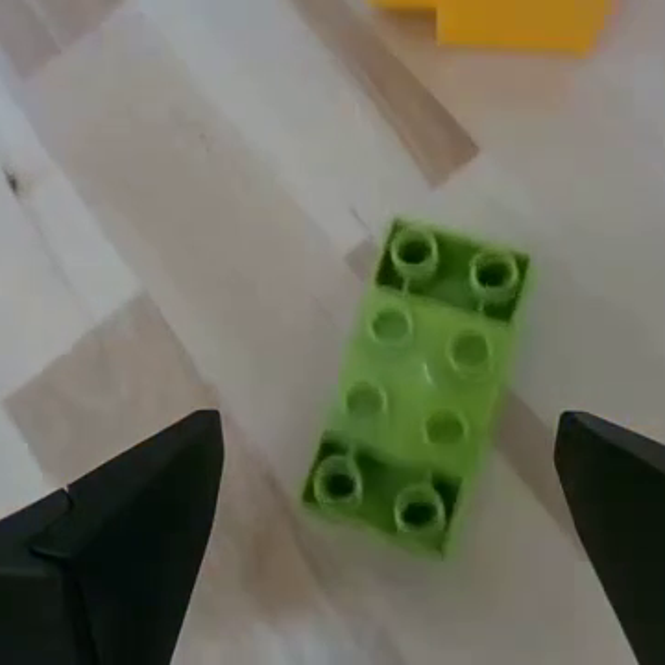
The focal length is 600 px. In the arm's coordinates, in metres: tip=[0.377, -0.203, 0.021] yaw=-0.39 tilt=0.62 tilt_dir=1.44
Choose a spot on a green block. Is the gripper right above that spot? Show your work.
Green block: at (420, 385)
Spot straight below the gripper: (402, 446)
Gap right in the image ≈ 0.004 m
Gap up in the image ≈ 0.012 m
Image right, in the arm's axes = (cos(yaw), sin(yaw)) = (cos(-0.39), sin(-0.39)) = (0.925, -0.380)
Image up, in the arm's axes = (-sin(yaw), cos(yaw)) = (0.380, 0.925)
Move = gap right · image right + gap up · image up = 0.004 · (0.925, -0.380) + 0.012 · (0.380, 0.925) = (0.008, 0.010) m
Target = tip + move = (0.377, -0.203) + (0.008, 0.010) = (0.385, -0.193) m
Distance to move = √(0.008² + 0.010²) = 0.013 m
Lined up (within 0.02 m)? 0.013 < 0.02, so yes
